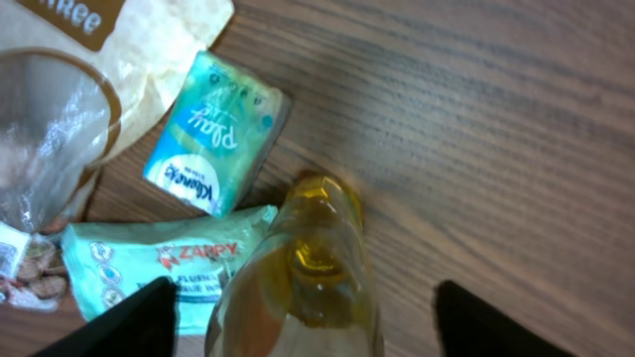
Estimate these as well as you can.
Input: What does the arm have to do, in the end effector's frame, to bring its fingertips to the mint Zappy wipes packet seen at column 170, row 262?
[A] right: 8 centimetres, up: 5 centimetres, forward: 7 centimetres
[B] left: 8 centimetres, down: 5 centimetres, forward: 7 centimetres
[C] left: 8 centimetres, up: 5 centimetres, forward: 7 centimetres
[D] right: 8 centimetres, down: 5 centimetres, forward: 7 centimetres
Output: B
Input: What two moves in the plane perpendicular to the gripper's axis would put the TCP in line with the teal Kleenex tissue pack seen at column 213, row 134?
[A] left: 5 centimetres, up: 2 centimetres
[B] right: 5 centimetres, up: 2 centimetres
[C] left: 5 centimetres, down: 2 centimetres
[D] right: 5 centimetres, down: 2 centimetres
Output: A
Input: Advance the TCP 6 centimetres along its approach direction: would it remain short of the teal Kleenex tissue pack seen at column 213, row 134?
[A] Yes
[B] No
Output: A
